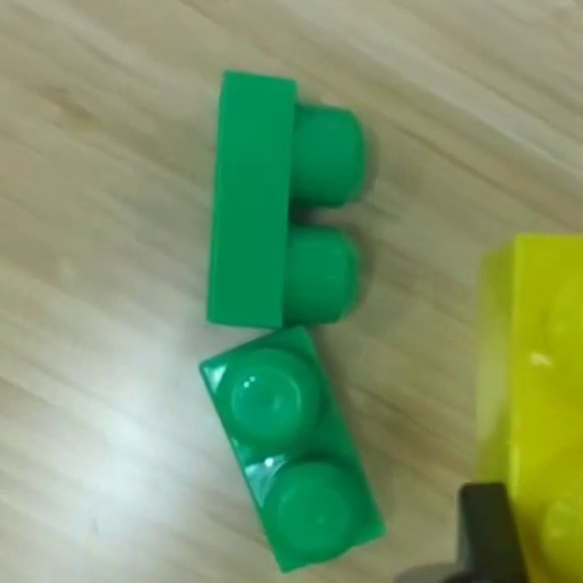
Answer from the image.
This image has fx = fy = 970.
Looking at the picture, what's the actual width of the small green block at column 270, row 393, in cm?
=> 3.0 cm.
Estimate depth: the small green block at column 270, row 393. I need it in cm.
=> 24.6 cm.
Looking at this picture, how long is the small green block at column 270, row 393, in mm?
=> 60 mm.
